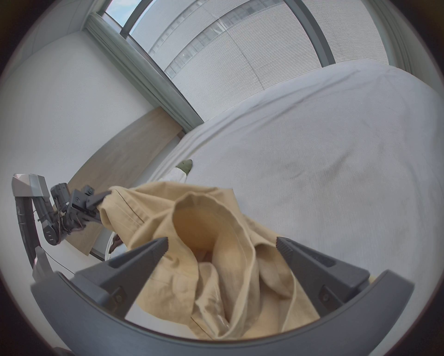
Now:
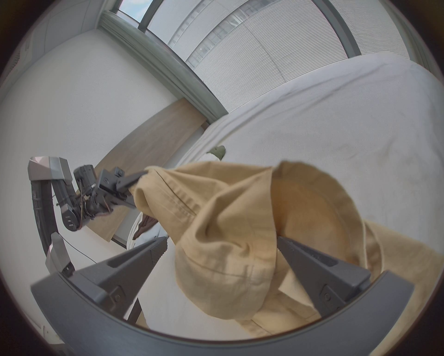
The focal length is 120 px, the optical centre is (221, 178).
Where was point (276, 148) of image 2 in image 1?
[233, 165]
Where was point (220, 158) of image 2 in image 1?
[187, 173]
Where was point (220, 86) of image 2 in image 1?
[195, 96]
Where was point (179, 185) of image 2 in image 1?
[138, 204]
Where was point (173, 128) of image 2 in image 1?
[148, 138]
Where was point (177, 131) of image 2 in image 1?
[152, 141]
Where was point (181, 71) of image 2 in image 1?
[158, 80]
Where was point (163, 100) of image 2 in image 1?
[139, 108]
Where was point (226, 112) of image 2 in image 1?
[202, 122]
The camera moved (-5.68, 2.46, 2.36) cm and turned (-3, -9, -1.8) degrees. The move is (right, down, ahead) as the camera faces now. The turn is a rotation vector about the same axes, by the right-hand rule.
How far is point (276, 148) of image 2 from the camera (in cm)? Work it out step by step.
In image 1: (233, 165)
Lens distortion: too large to triangulate
Estimated depth: about 27.1 cm
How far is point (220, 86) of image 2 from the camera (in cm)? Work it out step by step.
In image 1: (195, 96)
Lens distortion: too large to triangulate
Estimated depth: about 105.8 cm
